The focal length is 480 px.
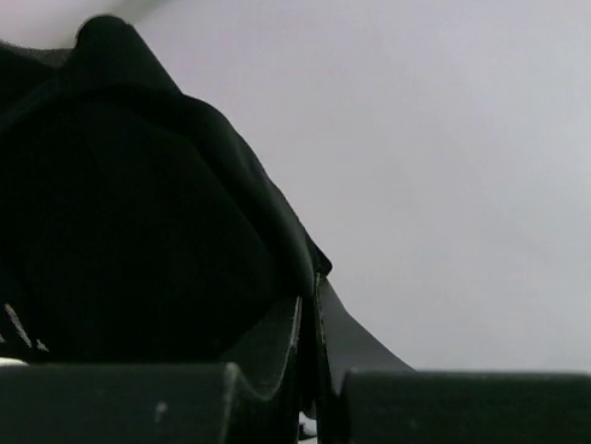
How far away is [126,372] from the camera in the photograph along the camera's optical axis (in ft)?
0.113

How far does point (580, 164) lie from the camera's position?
2.304 feet

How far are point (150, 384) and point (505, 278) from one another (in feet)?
2.615

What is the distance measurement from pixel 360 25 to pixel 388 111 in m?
0.139

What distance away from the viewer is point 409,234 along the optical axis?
76.2 cm

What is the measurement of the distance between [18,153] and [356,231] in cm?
63.7

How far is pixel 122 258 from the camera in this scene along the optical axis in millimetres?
168

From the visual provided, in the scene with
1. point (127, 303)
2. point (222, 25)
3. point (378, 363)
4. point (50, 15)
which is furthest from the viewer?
point (222, 25)

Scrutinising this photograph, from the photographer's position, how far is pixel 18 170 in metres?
0.173

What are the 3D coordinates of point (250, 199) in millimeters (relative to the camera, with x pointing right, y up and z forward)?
(-13, 6, 139)

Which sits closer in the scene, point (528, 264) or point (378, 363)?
point (378, 363)

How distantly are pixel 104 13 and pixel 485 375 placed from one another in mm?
853

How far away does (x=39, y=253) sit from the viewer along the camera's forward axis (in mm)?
175

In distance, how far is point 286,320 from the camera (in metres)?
0.101

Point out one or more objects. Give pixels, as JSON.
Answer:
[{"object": "black garment", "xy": [109, 199]}]

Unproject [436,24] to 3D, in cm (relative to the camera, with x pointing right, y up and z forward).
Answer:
(21.4, 30.0, 71.1)

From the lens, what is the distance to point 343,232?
78.1cm

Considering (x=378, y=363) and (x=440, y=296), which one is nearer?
(x=378, y=363)
